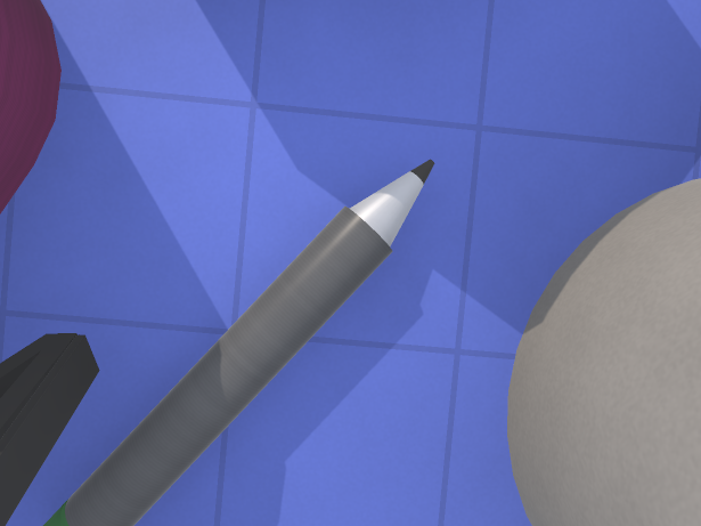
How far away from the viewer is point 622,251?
75mm

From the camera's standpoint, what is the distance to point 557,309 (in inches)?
3.21

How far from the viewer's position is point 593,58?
90mm

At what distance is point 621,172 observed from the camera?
91 mm

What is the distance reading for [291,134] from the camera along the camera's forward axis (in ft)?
0.289

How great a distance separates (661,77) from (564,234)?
0.035 m

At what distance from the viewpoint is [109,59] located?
0.285 feet

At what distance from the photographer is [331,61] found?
88 millimetres

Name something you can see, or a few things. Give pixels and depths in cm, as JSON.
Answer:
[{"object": "marker", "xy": [237, 366], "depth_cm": 7.7}]

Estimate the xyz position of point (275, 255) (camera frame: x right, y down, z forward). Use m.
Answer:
(-0.014, -0.001, 0.089)

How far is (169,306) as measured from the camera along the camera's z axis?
8.8 centimetres

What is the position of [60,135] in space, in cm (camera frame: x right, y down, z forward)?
(-5.3, -2.3, 8.7)

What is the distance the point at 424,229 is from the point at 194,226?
43mm

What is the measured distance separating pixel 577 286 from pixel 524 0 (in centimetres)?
5.4
